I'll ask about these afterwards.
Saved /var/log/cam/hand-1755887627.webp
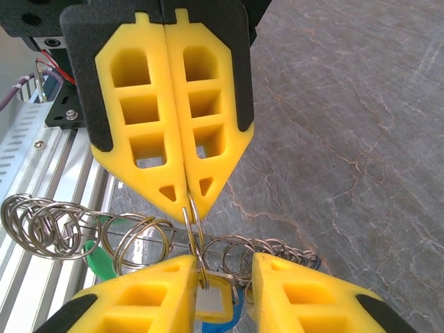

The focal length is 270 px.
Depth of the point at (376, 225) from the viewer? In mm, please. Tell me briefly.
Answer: 228 mm or so.
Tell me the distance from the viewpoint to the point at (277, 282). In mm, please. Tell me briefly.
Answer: 70 mm.
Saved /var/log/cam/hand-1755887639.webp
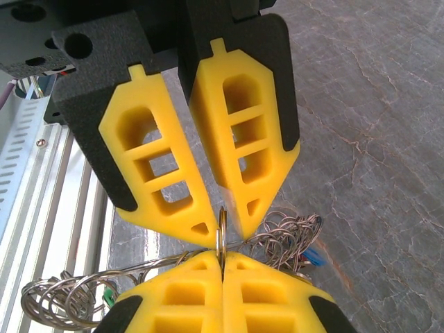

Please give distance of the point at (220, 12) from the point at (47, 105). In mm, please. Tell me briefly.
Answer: That's roughly 355 mm.
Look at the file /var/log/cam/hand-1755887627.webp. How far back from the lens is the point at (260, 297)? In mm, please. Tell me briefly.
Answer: The camera is 74 mm from the point at (260, 297).
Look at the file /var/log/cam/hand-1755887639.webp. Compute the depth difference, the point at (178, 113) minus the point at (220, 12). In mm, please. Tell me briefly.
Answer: by 246 mm
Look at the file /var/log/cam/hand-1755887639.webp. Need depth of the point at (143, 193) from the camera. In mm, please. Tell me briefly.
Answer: It's about 79 mm away.
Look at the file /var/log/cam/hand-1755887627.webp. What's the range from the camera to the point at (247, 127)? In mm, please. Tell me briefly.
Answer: It's 92 mm away.
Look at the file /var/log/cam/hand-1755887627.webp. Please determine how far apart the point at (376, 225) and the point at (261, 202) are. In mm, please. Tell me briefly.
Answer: Roughly 99 mm in a straight line.
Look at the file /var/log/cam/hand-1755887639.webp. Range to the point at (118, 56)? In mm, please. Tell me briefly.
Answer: Roughly 67 mm.
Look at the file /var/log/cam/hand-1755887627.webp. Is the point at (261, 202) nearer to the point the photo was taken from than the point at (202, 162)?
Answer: No
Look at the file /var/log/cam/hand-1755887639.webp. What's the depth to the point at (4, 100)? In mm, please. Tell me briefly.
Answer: Looks like 360 mm.
